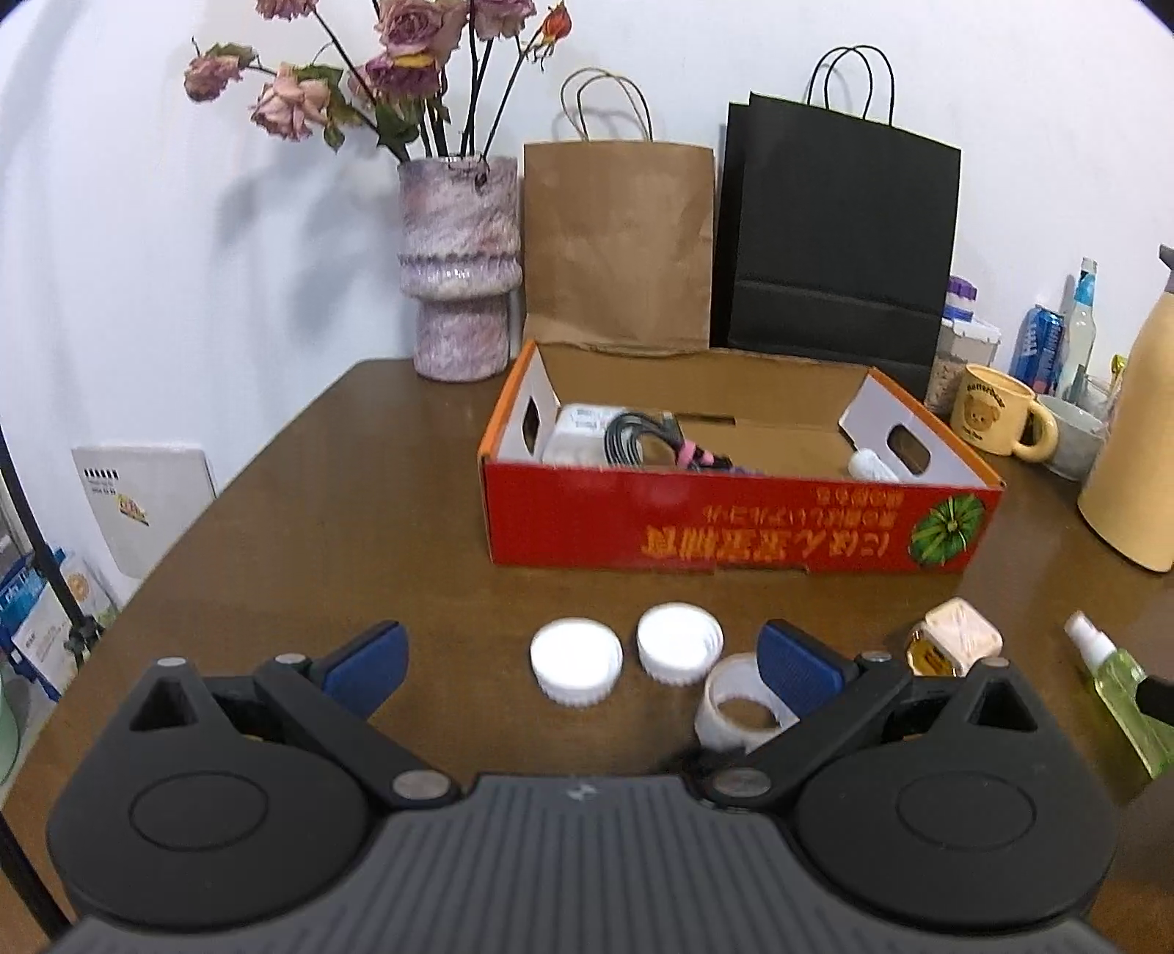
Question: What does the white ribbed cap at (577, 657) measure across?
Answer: 41 mm.

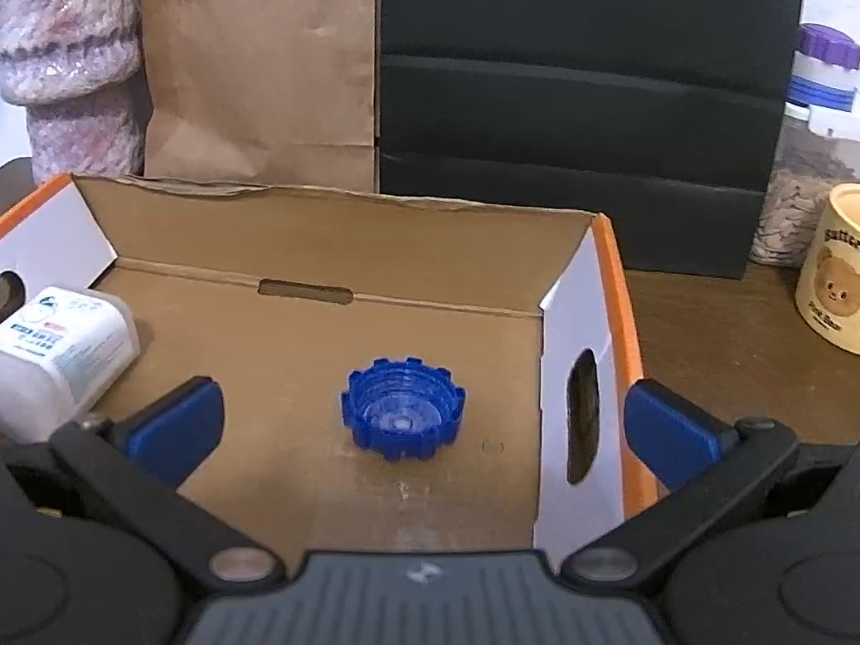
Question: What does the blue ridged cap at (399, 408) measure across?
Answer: 54 mm.

